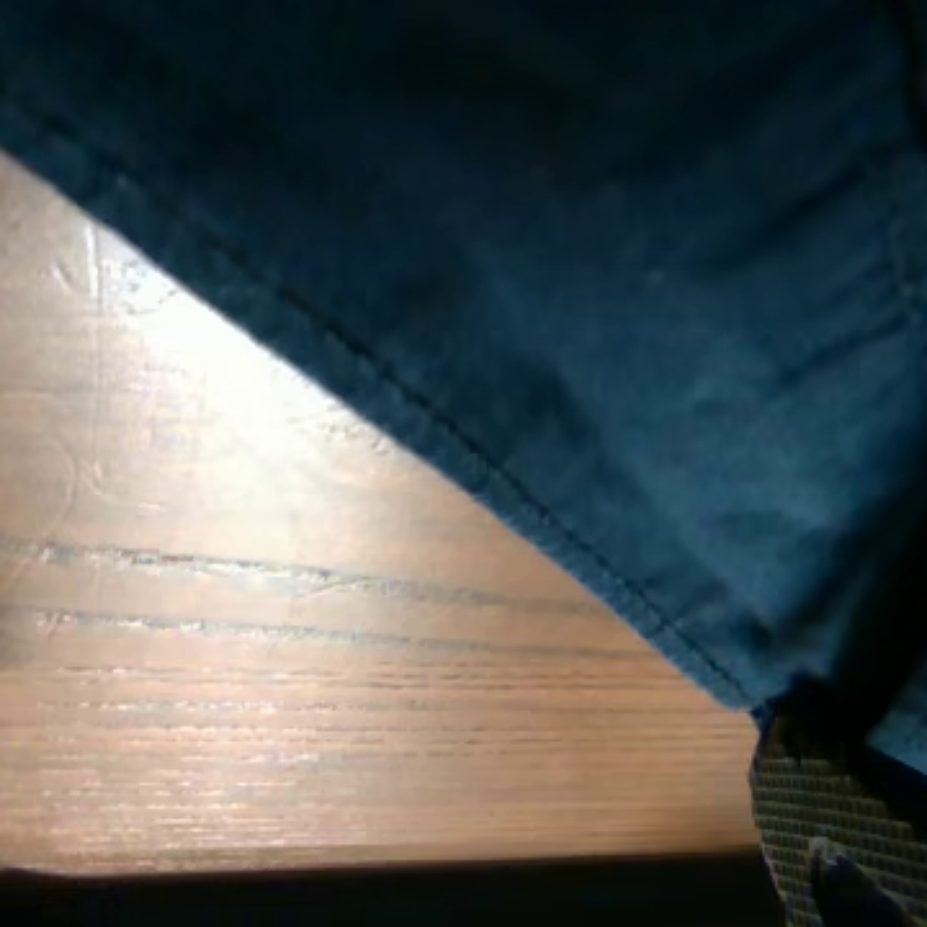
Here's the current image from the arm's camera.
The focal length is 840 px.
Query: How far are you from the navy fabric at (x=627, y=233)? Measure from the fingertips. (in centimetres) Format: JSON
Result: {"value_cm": 6.4}
